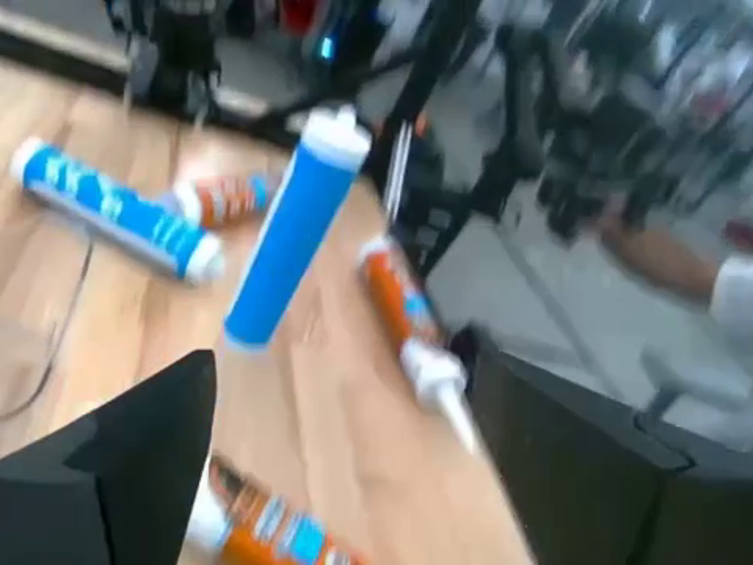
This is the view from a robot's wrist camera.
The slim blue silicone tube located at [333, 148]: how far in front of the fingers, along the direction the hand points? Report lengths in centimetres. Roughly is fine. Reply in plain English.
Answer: Looking down the gripper's axis, the fingertips are behind the slim blue silicone tube located at [333, 148] by 26 cm.
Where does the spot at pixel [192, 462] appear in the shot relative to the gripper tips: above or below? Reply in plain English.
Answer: The spot at pixel [192, 462] appears below the gripper tips in the shot.
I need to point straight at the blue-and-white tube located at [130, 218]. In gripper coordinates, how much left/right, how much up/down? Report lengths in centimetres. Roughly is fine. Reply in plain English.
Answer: To center the blue-and-white tube located at [130, 218] on the tool axis, the gripper moves 18 cm to the left and 5 cm down.
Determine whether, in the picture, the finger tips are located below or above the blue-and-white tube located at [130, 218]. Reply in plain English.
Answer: The finger tips appear below the blue-and-white tube located at [130, 218] in the picture.
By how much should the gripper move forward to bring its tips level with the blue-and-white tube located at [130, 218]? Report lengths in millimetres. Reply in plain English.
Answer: Measured along the approach axis, the fingertips are short of the blue-and-white tube located at [130, 218] by 381 mm.
